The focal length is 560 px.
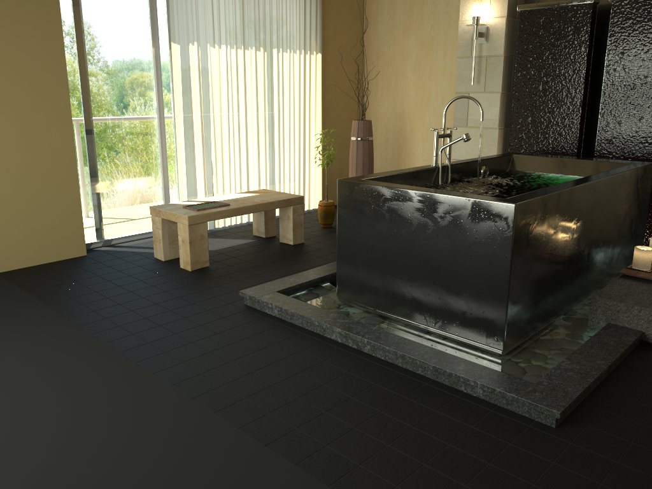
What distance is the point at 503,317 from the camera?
2610mm

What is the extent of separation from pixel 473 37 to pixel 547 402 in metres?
3.63

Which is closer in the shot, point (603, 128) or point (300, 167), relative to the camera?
point (603, 128)

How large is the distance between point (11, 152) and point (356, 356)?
2847 mm

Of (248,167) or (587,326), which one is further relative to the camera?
(248,167)

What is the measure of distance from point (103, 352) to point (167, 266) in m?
1.41

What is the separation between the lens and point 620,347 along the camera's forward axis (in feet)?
8.56

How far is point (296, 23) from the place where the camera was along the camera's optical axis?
547 cm

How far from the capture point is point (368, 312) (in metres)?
3.20

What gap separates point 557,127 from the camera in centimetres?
465

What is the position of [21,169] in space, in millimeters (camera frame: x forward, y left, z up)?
(3958, 2132, 469)

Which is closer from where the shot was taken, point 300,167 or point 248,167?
point 248,167

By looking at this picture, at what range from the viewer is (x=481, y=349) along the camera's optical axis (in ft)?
8.98

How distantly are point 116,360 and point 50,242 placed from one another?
192 cm

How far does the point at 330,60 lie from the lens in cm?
594

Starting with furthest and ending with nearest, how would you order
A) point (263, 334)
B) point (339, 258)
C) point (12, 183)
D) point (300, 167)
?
point (300, 167), point (12, 183), point (339, 258), point (263, 334)

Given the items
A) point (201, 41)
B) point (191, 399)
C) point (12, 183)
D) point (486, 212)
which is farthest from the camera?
point (201, 41)

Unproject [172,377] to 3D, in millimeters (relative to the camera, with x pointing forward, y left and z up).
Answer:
(2493, 676, -627)

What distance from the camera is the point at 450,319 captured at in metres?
2.82

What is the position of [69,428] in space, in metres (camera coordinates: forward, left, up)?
(2.12, 0.96, -0.72)

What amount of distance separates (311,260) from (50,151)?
6.72 ft

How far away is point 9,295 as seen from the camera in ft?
11.5

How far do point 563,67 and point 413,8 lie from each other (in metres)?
1.85
